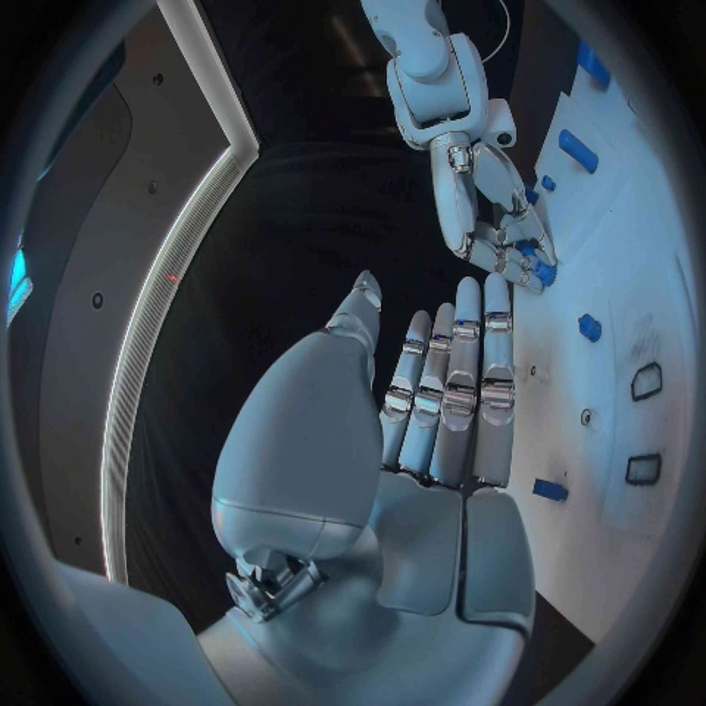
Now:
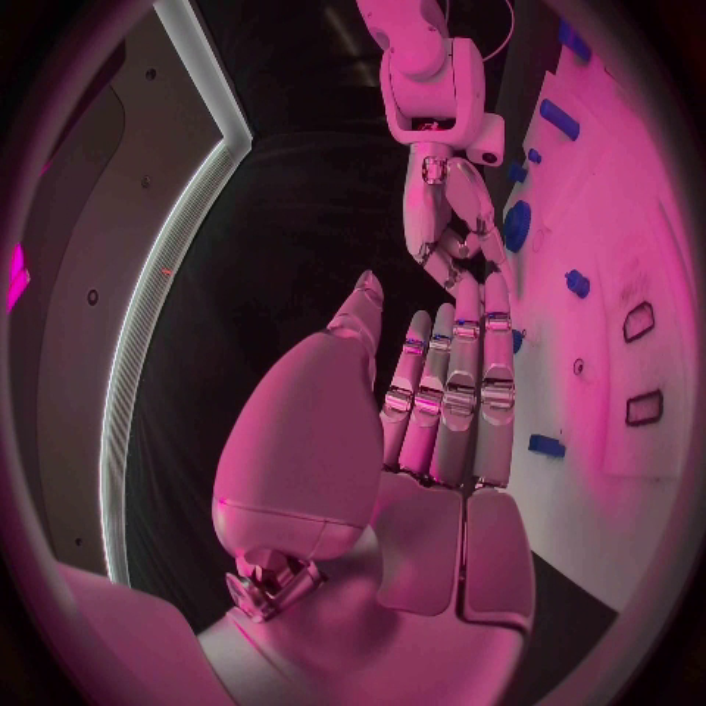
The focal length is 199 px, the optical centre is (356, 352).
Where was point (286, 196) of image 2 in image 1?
[291, 206]
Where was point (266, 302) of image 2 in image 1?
[271, 313]
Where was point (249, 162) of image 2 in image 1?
[255, 171]
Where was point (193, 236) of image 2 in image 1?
[199, 242]
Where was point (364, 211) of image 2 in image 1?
[369, 223]
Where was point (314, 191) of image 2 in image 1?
[319, 202]
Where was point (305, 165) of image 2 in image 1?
[311, 175]
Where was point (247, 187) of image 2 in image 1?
[253, 195]
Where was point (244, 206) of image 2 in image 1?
[250, 215]
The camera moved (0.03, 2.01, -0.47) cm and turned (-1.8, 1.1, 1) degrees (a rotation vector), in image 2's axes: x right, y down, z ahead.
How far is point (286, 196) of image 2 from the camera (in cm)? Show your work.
In image 1: (291, 206)
Lens distortion: too large to triangulate
Estimated depth ≈ 90.1 cm
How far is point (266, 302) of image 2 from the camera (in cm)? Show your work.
In image 1: (271, 313)
Lens distortion: small
Corrected for the turn = (271, 313) rotated by (1.8, -1.1, -1) degrees = (265, 308)
Shift in y = 308 − 302 = 6 px, too small to triangulate
Estimated depth ≈ 77.6 cm
